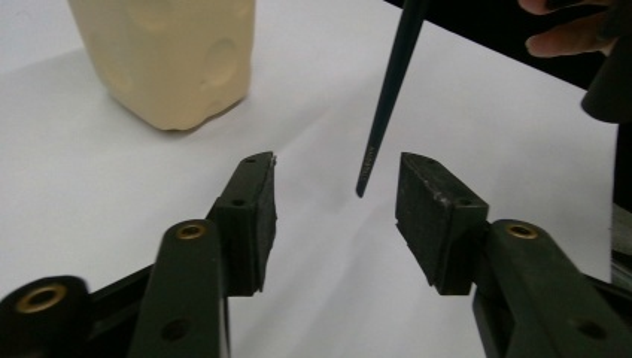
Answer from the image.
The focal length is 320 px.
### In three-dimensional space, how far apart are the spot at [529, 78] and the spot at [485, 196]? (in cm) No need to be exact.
22 centimeters

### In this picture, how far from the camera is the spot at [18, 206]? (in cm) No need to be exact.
16 centimeters

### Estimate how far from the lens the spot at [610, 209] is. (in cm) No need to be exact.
25 centimeters

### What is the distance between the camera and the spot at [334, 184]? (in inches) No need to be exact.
8 inches

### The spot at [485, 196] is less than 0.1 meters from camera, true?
no

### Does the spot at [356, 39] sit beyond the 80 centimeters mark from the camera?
no

